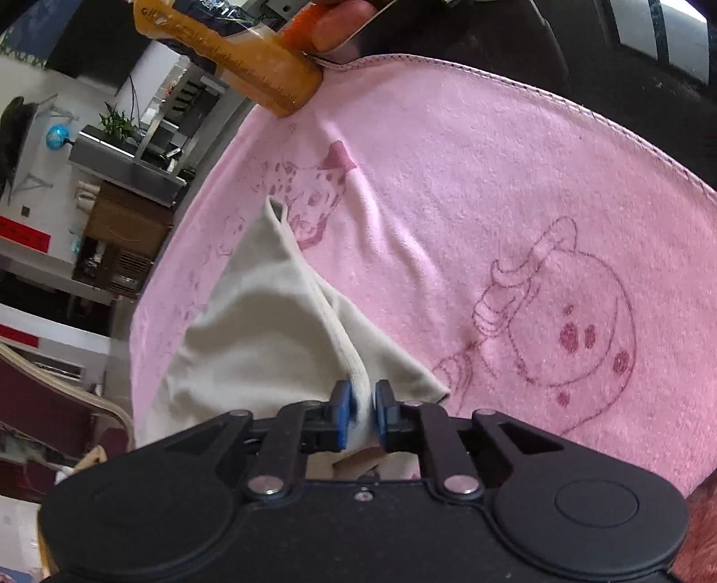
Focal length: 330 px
Operator: Report the depth difference of the orange drink bottle seen at [233, 54] with respect to pixel [385, 305]. Report lengths in cm. Round it. Number only.
Robot: 7
Operator: The pink towel seen at [471, 180] further away than pixel [548, 450]?
Robot: Yes.
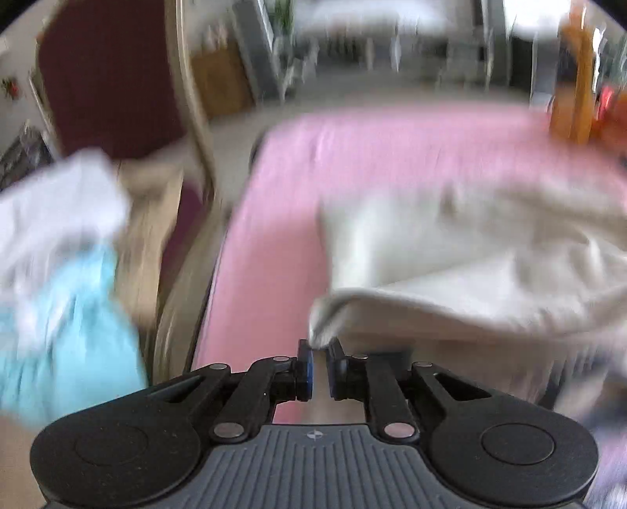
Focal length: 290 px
Operator: Report the depth difference of the chair seen at [118, 78] with respect to the light blue cloth seen at [71, 336]. Report lengths in cm. Round it. Number only.
Robot: 13
Operator: Pixel [124, 184] further away than pixel [88, 324]?
Robot: Yes.
